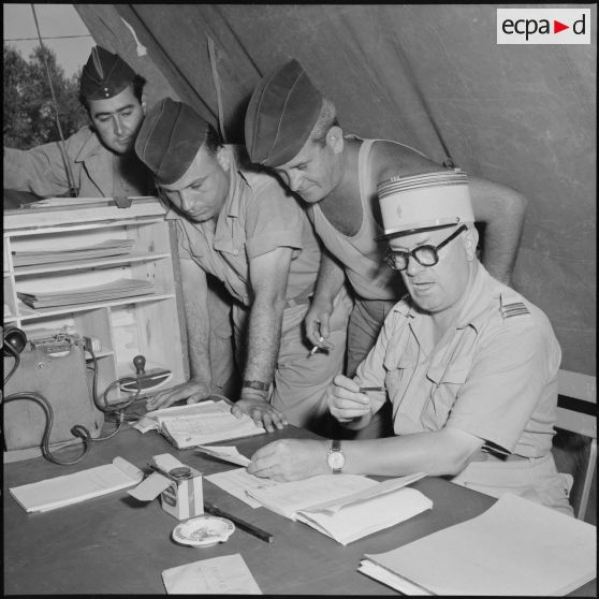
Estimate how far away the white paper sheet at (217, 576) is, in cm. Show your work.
Edges: (161, 574), (252, 574)
Physical span ≈ 17.6 cm
Apparent span = 252 - 161 = 91 px
Focal length ≈ 720 px
Distance from the camera = focal length × physical span / apparent span = 720 × 17.6 / 91 = 139.3 cm
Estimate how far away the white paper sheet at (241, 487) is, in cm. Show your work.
Edges: (205, 476), (261, 506)
Physical span ≈ 16.4 cm
Apparent span = √((261 - 205)² + (506 - 476)²) = 64 px
Distance from the camera = focal length × physical span / apparent span = 720 × 16.4 / 64 = 184.5 cm
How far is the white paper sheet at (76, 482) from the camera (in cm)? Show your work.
Edges: (17, 503), (139, 468)
Physical span ≈ 33.3 cm
Apparent span = √((139 - 17)² + (503 - 468)²) = 127 px
Distance from the camera = focal length × physical span / apparent span = 720 × 33.3 / 127 = 188.8 cm
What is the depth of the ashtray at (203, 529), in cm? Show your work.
Edges: (171, 539), (234, 525)
Physical span ≈ 14.0 cm
Apparent span = √((234 - 171)² + (539 - 525)²) = 65 px
Distance from the camera = focal length × physical span / apparent span = 720 × 14.0 / 65 = 155.1 cm
